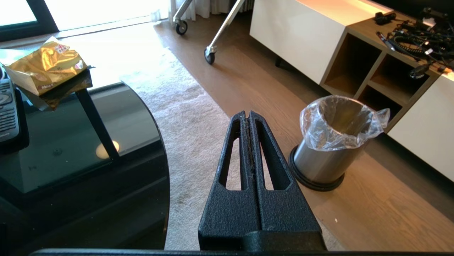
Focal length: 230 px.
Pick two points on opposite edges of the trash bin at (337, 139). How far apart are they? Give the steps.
True size ≈ 36.5 cm
Edge pixels: (324, 191), (349, 98)
Apparent size = √((349 - 324)² + (191 - 98)²) = 96 px
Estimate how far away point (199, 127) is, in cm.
109.3
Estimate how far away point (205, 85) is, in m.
1.310
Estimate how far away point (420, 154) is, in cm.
90.4
